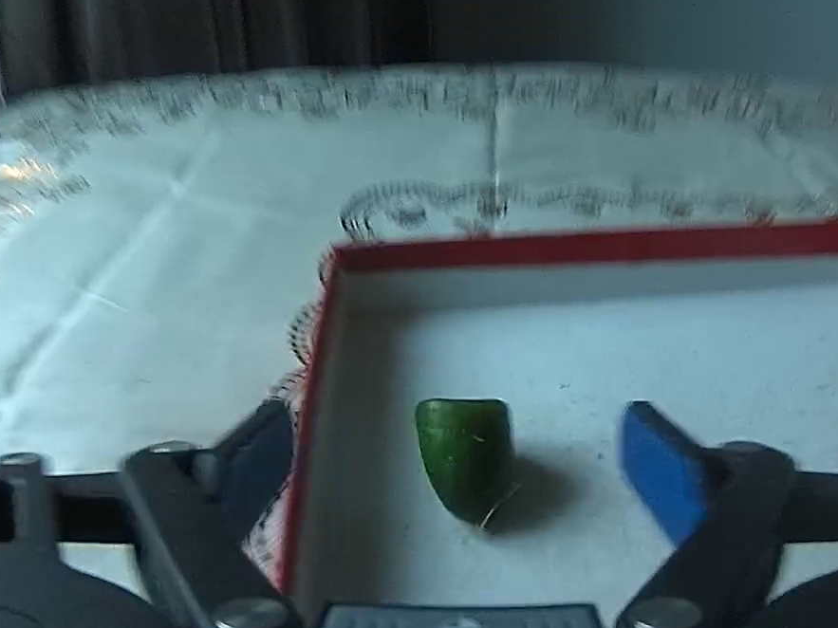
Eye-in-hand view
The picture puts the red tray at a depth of 30.3 centimeters.
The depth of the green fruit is 19.7 centimeters.
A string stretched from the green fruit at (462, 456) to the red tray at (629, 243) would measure 14.2 centimeters.
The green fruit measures 2.7 centimeters across.
